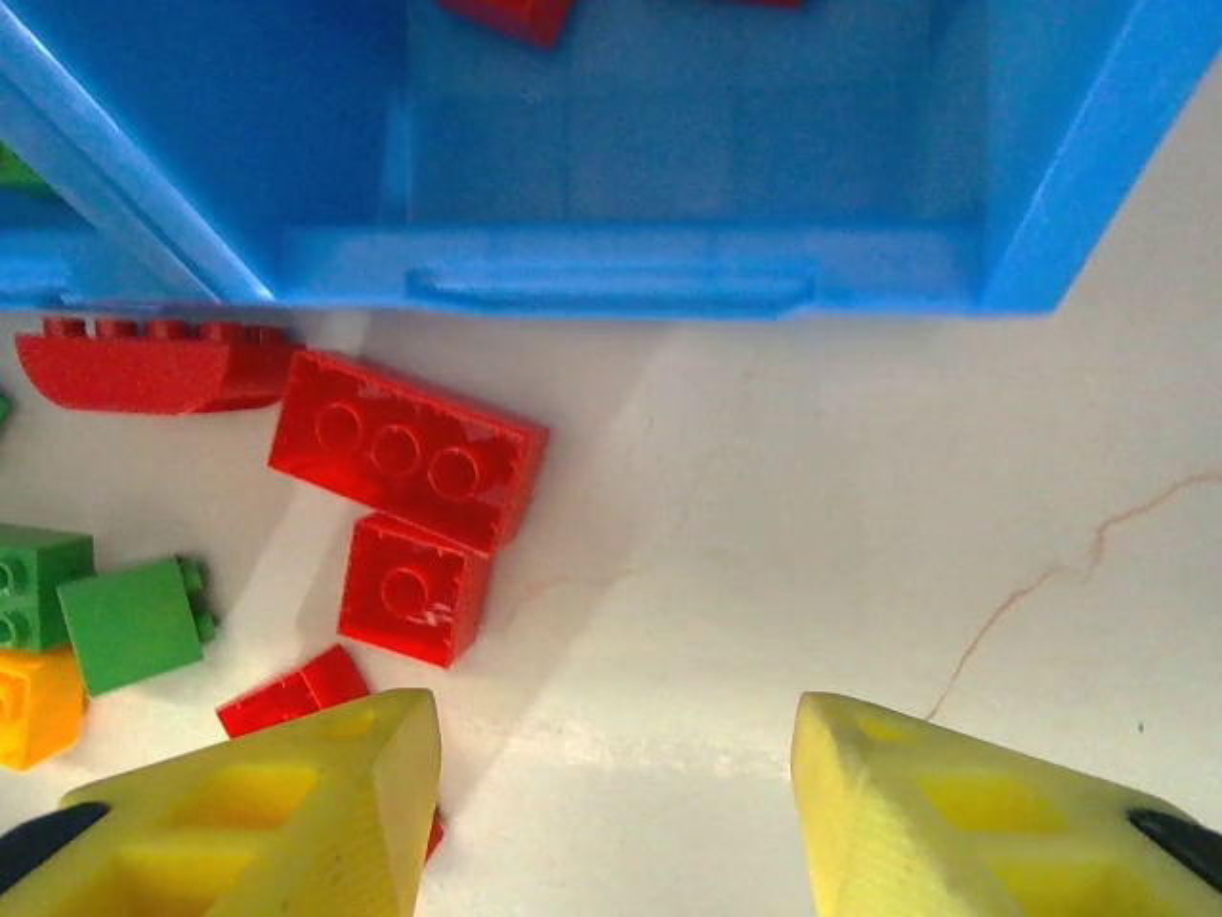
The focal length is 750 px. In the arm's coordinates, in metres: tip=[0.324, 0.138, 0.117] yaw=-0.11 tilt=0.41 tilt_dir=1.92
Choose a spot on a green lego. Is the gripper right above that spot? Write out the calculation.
Green lego: pixel (41, 558)
Where the gripper would land: (690, 549)
Gap right in the picture ≈ -0.185 m
Gap up in the picture ≈ -0.008 m
Picture right, in the arm's axes = (cos(yaw), sin(yaw)) = (cos(-0.11), sin(-0.11)) = (0.994, -0.110)
Picture up, in the arm's axes = (-sin(yaw), cos(yaw)) = (0.110, 0.994)
Move = gap right × picture right + gap up × picture up = -0.185 × (0.994, -0.110) + (-0.008) × (0.110, 0.994) = (-0.185, 0.012) m
Goal = tip + move = (0.324, 0.138) + (-0.185, 0.012) = (0.139, 0.150) m
Length of the move = √((-0.185)² + 0.012²) = 0.185 m
Lined up (within 0.02 m)? 0.185 ≥ 0.02, so no
